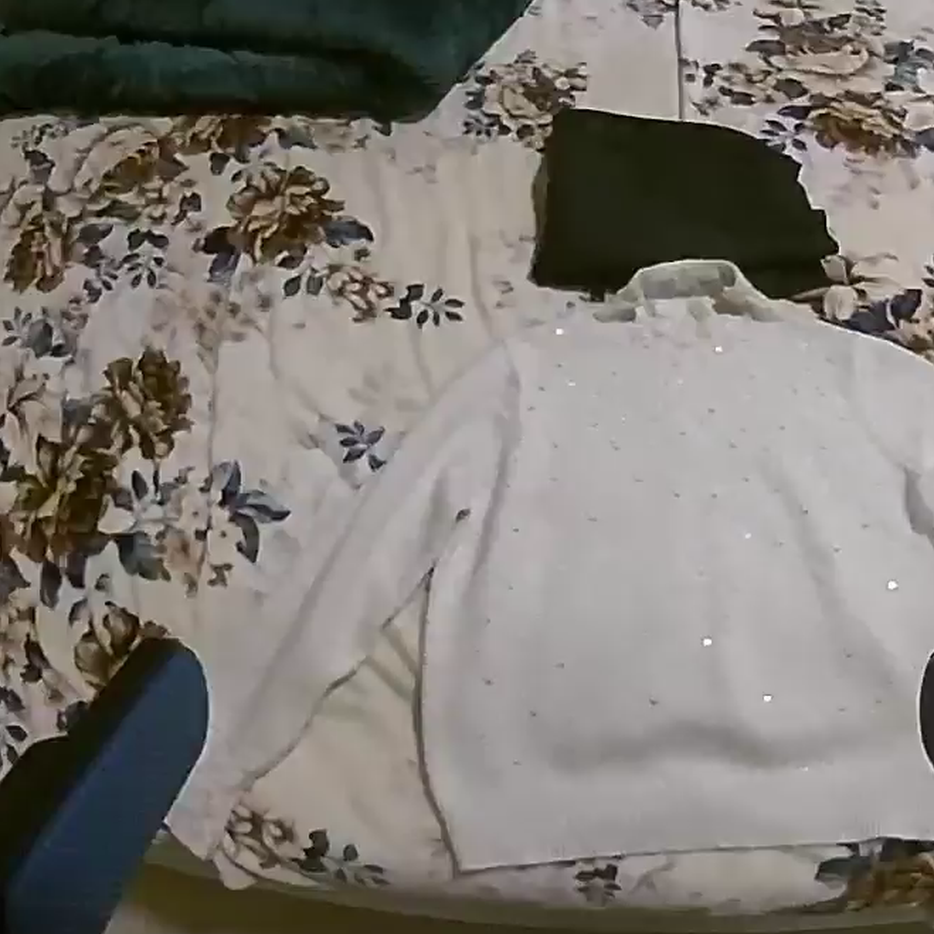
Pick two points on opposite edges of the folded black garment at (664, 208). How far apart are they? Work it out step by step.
Physical span ≈ 32.4 cm
Endpoints: (535, 197), (826, 223)
Span in pixels = √((826 - 535)² + (223 - 197)²) = 292 px
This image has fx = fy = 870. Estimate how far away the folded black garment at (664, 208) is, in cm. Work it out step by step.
Distance from the camera = focal length × physical span / span in pixels = 870 × 32.4 / 292 = 96.5 cm
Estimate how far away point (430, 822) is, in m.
0.645
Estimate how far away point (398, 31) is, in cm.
102.1
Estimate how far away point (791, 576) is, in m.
0.735
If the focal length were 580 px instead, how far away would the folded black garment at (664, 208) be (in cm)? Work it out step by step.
Distance from the camera = focal length × physical span / span in pixels = 580 × 32.4 / 292 = 64.4 cm
